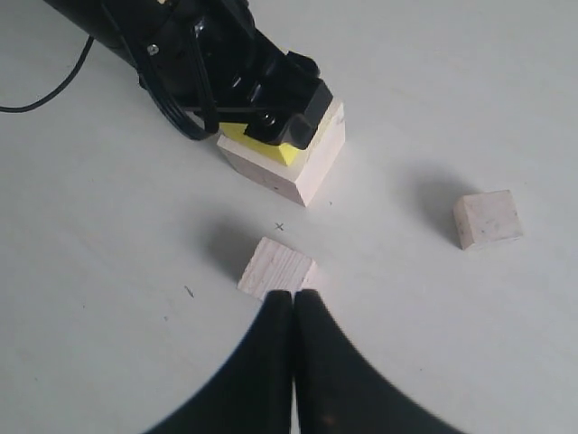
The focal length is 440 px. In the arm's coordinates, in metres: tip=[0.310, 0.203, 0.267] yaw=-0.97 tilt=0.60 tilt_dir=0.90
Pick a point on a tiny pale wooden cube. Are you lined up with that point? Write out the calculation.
Tiny pale wooden cube: pixel (486, 216)
Going straight down, the gripper lands at: (344, 305)
Offset right in the image ≈ 0.116 m
Offset up in the image ≈ 0.074 m
Image right, in the arm's axes = (cos(yaw), sin(yaw)) = (cos(-0.97), sin(-0.97)) = (0.565, -0.825)
Image up, in the arm's axes = (-sin(yaw), cos(yaw)) = (0.825, 0.565)
Move = offset right × image right + offset up × image up = 0.116 × (0.565, -0.825) + 0.074 × (0.825, 0.565) = (0.127, -0.054) m
Goal = tip + move = (0.310, 0.203) + (0.127, -0.054) = (0.437, 0.149) m
Distance to move = √(0.127² + (-0.054)²) = 0.138 m
Lined up (within 0.02 m)? 0.138 ≥ 0.02, so no
